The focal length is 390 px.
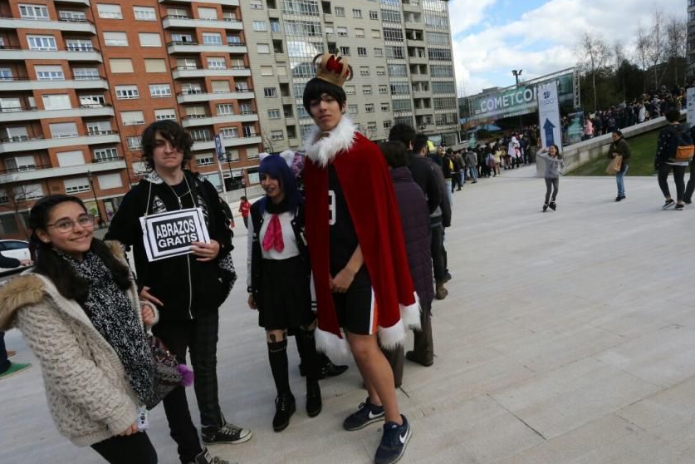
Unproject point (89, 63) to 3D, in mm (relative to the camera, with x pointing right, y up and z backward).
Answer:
(-24381, 15946, -37114)

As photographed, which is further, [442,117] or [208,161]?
[442,117]

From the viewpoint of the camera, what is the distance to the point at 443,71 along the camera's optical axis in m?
60.3

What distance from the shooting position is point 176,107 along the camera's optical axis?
41088 mm

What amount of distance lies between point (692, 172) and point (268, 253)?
8.48 meters

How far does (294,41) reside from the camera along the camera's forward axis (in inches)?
1866

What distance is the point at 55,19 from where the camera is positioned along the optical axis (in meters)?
35.7

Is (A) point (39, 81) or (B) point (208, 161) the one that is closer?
(A) point (39, 81)

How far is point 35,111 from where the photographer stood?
34.7 meters

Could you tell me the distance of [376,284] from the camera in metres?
2.14

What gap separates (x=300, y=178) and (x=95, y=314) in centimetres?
149

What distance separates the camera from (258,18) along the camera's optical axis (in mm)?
45045

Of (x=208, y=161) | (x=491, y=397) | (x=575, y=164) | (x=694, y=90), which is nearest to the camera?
(x=491, y=397)

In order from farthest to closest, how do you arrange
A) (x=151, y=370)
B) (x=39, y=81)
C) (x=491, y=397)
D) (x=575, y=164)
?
(x=39, y=81)
(x=575, y=164)
(x=491, y=397)
(x=151, y=370)

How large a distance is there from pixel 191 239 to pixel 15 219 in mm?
44274

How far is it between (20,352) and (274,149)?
143 feet

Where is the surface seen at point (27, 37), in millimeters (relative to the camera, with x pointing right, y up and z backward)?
(-27812, 16931, -34260)

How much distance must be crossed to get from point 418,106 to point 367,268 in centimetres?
6008

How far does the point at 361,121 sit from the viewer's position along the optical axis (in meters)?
52.3

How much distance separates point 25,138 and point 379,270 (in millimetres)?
44713

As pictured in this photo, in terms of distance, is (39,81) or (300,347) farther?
(39,81)

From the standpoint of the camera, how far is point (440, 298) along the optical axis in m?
4.69

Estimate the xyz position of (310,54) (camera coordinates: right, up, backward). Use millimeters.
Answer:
(-4554, 22502, -49183)
